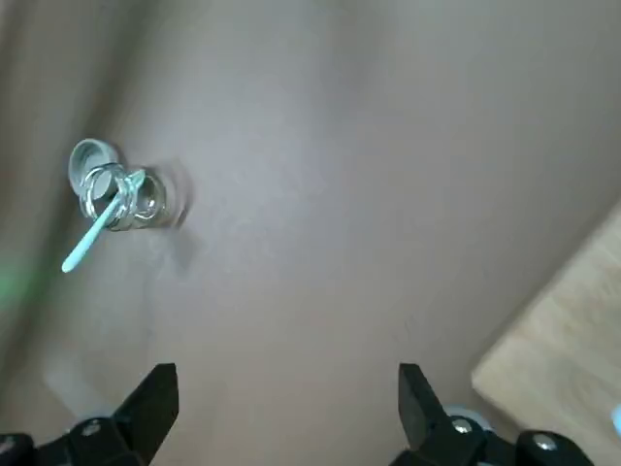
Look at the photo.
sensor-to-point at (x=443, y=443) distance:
8.9 centimetres
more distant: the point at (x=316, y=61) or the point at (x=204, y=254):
the point at (x=204, y=254)
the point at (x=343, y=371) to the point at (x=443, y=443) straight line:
33.9 centimetres
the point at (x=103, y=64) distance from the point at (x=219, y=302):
36.5 centimetres
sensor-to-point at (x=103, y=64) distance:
51.3 centimetres
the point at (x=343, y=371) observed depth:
41.3 centimetres
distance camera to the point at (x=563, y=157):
31.8 centimetres
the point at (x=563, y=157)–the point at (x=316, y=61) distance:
25.2 centimetres
